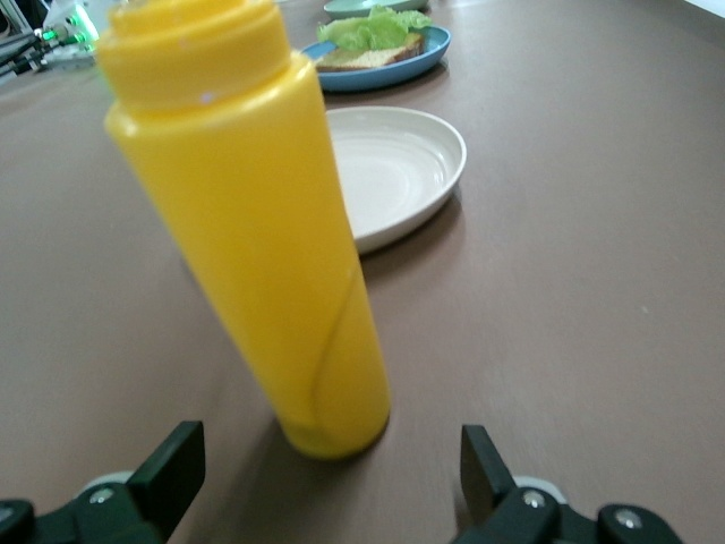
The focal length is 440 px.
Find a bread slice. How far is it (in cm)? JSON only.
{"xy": [341, 59], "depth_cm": 51.2}
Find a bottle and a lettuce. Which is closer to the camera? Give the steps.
Bottle: at (218, 121), depth ≈ 8.1 cm
Lettuce: at (386, 27), depth ≈ 52.3 cm
Depths: 8.1 < 52.3
Closer: bottle
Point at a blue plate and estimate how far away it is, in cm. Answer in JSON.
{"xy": [360, 79], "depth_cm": 46.7}
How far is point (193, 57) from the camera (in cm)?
7.6
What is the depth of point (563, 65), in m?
0.46
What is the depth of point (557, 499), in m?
0.11
